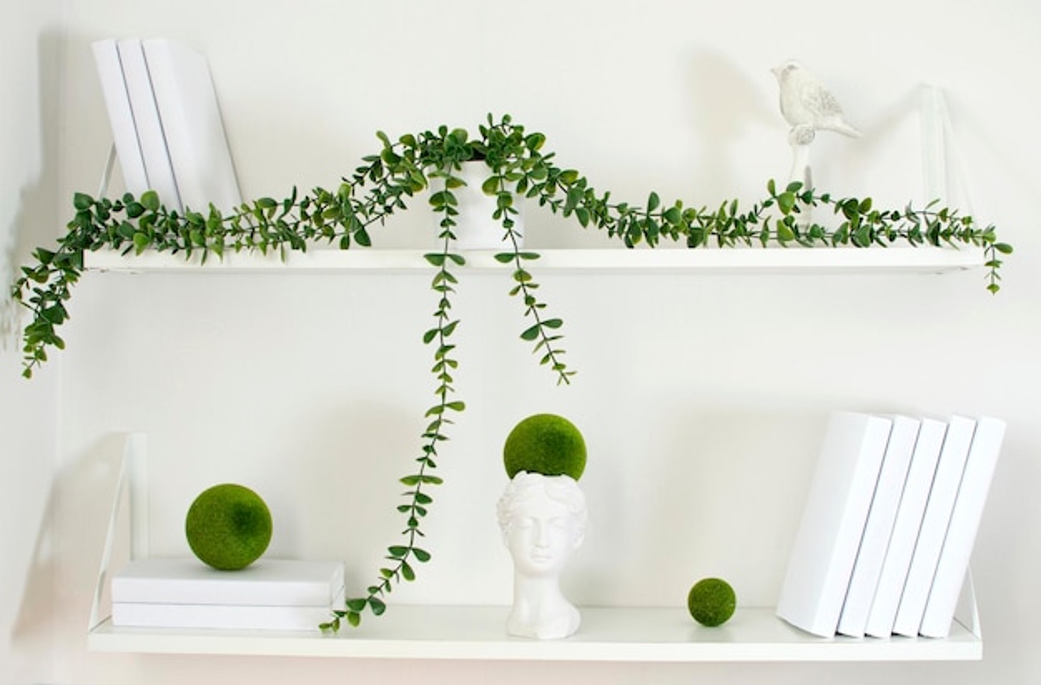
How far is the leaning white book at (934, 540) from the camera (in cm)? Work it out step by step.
Edge pixels: (964, 418), (905, 636)
Physical size ≈ 22.7 cm
Size in pixels = √((964 − 905)² + (636 − 418)²) = 226 px
Focal length ≈ 1130 px
Distance from the camera = focal length × physical size / size in pixels = 1130 × 22.7 / 226 = 113.5 cm
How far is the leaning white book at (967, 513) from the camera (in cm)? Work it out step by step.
Edge pixels: (993, 418), (933, 637)
Physical size ≈ 22.9 cm
Size in pixels = √((993 − 933)² + (637 − 418)²) = 227 px
Distance from the camera = focal length × physical size / size in pixels = 1130 × 22.9 / 227 = 114.0 cm
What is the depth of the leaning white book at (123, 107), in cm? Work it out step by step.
Edge pixels: (103, 39), (137, 196)
Physical size ≈ 16.6 cm
Size in pixels = √((137 − 103)² + (196 − 39)²) = 161 px
Distance from the camera = focal length × physical size / size in pixels = 1130 × 16.6 / 161 = 116.5 cm
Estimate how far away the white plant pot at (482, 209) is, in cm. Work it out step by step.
Edge pixels: (481, 160), (481, 250)
Physical size ≈ 9.0 cm
Size in pixels = 250 − 160 = 90 px
Distance from the camera = focal length × physical size / size in pixels = 1130 × 9.0 / 90 = 113.0 cm
